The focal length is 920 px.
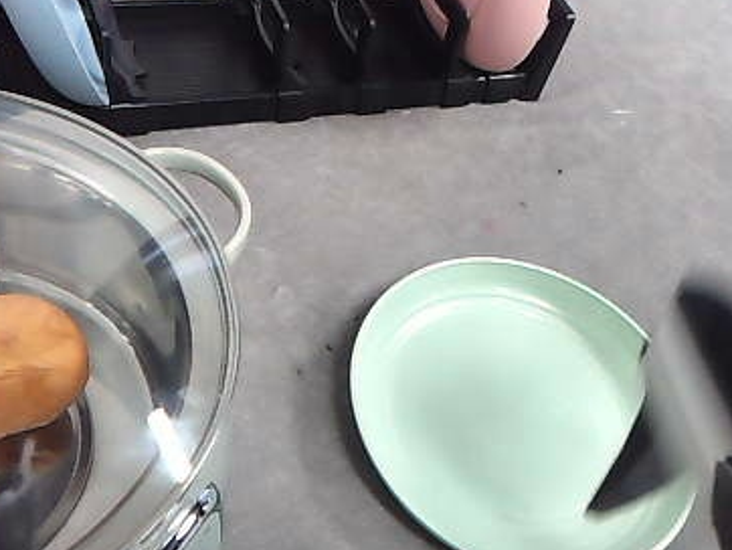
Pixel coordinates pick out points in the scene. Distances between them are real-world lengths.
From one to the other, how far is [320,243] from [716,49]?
18.41 inches

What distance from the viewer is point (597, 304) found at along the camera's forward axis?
582 millimetres

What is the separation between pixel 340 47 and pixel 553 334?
0.910 ft

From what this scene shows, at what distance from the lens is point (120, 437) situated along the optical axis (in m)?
0.431

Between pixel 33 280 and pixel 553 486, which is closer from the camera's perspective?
pixel 33 280

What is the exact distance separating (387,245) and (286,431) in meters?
0.154

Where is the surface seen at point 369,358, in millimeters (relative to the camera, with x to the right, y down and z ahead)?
(2, 47, 516)

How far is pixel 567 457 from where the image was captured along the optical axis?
1.692 feet

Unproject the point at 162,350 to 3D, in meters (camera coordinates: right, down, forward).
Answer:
(-0.093, 0.035, 0.422)

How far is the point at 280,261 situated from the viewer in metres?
0.564

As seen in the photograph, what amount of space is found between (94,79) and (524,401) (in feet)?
1.034

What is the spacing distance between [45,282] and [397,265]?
0.721 feet

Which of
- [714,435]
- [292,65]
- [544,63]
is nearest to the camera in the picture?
[714,435]

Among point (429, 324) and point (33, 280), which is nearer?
point (33, 280)

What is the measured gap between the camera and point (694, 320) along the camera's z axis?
0.928ft

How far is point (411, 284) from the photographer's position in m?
0.548

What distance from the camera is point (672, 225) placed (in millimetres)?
662

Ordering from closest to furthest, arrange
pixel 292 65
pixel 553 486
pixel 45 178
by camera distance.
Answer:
pixel 45 178 < pixel 553 486 < pixel 292 65

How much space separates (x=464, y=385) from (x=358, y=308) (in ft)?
0.258

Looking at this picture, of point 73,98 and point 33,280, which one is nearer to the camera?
point 33,280

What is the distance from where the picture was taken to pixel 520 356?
55.5cm

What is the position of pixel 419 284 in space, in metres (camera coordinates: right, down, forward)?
(0.033, 0.006, 0.555)

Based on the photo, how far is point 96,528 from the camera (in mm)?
310
